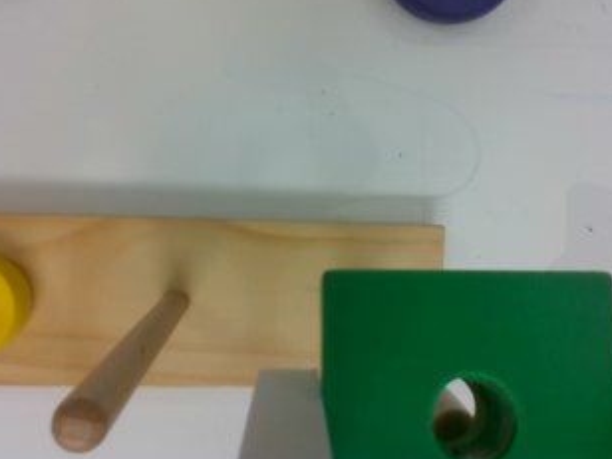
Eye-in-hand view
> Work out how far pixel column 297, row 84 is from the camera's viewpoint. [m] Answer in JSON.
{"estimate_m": 0.329}
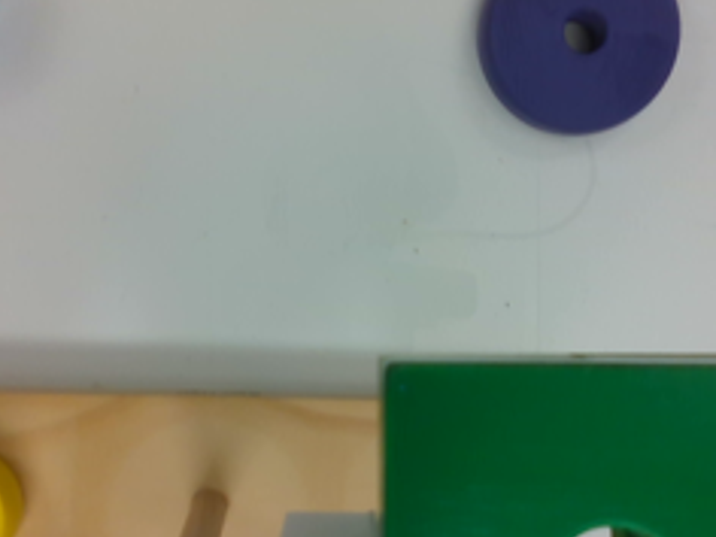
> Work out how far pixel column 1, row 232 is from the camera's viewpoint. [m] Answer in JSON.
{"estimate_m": 0.370}
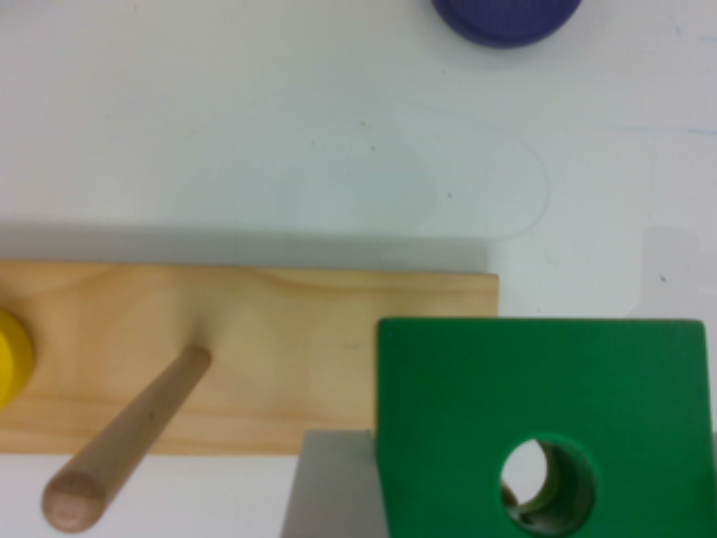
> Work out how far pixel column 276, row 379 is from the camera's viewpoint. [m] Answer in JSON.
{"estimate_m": 0.314}
